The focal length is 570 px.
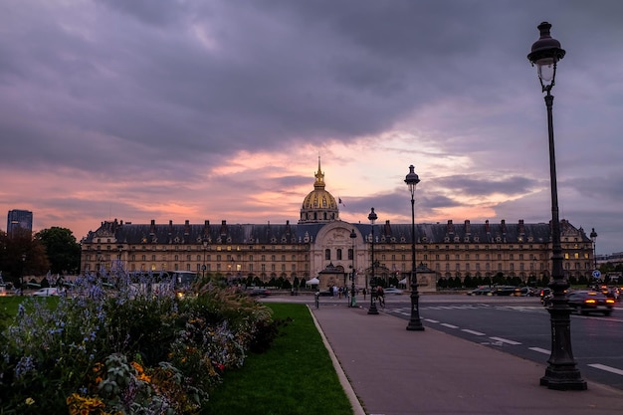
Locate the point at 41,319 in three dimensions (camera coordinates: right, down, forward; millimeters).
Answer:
(-3158, 1315, 6719)

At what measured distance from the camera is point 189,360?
27.7 ft

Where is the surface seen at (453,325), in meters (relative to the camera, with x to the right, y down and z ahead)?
(6.45, 5.39, 26.16)

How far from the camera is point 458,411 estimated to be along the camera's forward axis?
8.73 meters

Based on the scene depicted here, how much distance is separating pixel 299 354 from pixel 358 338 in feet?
19.0

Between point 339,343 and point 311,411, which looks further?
point 339,343

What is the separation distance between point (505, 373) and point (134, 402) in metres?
9.15

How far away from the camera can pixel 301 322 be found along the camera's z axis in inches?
1022

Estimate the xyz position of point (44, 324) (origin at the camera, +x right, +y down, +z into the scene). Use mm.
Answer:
(-2920, 1283, 6281)

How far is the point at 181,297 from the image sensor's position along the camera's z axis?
1301 centimetres

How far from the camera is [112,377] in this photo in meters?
4.96

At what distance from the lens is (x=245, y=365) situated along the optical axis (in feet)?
41.5

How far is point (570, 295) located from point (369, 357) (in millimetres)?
26418

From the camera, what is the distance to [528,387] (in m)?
10.7

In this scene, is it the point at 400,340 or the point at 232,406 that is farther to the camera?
the point at 400,340

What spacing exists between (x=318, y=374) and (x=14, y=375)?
739cm

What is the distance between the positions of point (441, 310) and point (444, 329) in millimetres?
16402

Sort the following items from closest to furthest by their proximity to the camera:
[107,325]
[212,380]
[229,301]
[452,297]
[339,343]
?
[107,325] < [212,380] < [229,301] < [339,343] < [452,297]

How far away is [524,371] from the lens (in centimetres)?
1255

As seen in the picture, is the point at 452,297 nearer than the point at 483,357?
No

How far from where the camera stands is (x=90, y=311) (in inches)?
281

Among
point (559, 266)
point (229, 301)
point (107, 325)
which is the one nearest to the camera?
point (107, 325)

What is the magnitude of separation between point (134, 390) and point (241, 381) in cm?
535
